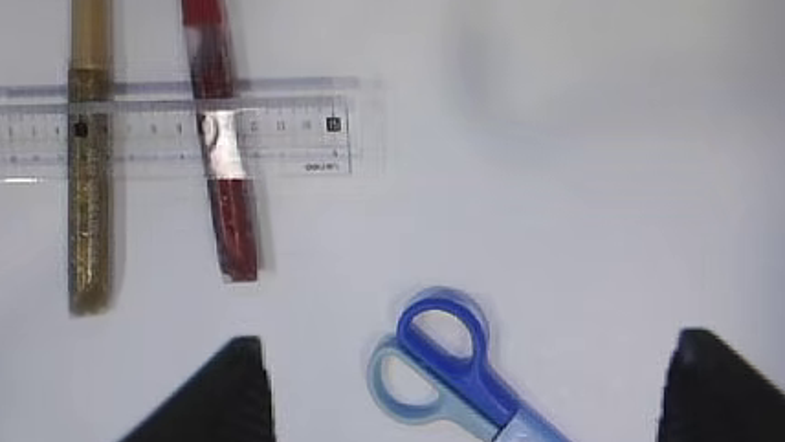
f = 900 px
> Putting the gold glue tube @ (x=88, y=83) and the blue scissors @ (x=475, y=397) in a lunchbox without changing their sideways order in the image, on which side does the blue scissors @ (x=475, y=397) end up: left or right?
right
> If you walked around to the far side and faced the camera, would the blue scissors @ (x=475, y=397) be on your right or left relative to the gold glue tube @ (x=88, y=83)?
left
